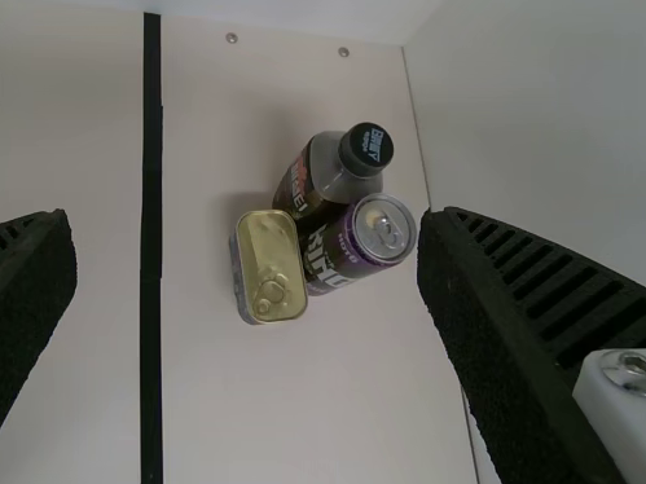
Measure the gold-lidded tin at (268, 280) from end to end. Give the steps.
Physical size: about 9.8 cm
Edge pixels: (259, 211), (274, 322)
Apparent size = sqrt((274 - 259)^2 + (322 - 211)^2) = 112 px
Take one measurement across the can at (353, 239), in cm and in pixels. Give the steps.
Physical size: about 5.1 cm
Edge pixels: (344, 215), (368, 275)
Apparent size = sqrt((368 - 344)^2 + (275 - 215)^2) = 65 px
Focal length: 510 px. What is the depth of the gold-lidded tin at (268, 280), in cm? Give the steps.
Depth = focal length * physical size / apparent size = 510 * 9.8 / 112 = 44.6 cm
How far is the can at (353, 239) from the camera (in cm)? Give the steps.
Depth = focal length * physical size / apparent size = 510 * 5.1 / 65 = 40.0 cm
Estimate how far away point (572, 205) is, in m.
0.41
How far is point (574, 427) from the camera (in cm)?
6.0
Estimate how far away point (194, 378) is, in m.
0.45
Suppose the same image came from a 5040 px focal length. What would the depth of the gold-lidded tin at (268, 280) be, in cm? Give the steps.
Depth = focal length * physical size / apparent size = 5040 * 9.8 / 112 = 441.0 cm
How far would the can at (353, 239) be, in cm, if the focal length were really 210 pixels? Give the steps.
Depth = focal length * physical size / apparent size = 210 * 5.1 / 65 = 16.5 cm
